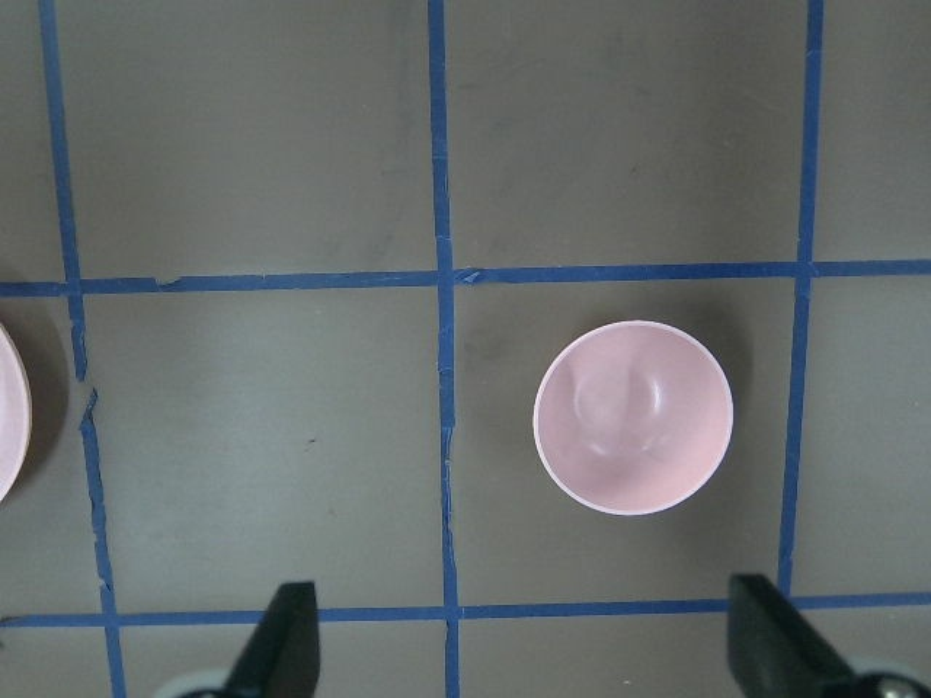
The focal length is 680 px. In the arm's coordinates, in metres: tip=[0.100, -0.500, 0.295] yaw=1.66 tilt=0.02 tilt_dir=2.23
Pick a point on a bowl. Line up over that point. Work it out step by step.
Bowl: at (634, 403)
Where the gripper would land: (484, 396)
Offset right in the picture ≈ 0.099 m
Offset up in the picture ≈ -0.006 m
Picture right, in the arm's axes = (cos(yaw), sin(yaw)) = (cos(1.66), sin(1.66)) = (-0.089, 0.996)
Picture up, in the arm's axes = (-sin(yaw), cos(yaw)) = (-0.996, -0.089)
Move = offset right * picture right + offset up * picture up = 0.099 * (-0.089, 0.996) + (-0.006) * (-0.996, -0.089) = (-0.003, 0.099) m
New position = tip + move = (0.100, -0.500) + (-0.003, 0.099) = (0.097, -0.401) m
Length of the move = sqrt((-0.003)^2 + 0.099^2) = 0.099 m
Lined up before the move (within 0.02 m)? 0.099 >= 0.02, so no
